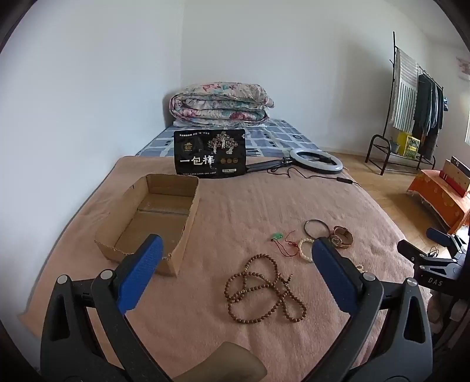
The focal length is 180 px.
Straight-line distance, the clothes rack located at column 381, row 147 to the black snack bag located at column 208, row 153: 204.0 centimeters.
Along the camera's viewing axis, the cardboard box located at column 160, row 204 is 44.2 centimeters out.
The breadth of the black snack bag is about 15.7 centimeters.
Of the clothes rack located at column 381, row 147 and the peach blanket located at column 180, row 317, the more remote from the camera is the clothes rack.
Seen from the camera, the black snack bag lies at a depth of 57.4 centimeters.
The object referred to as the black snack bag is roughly 23.3 centimeters long.
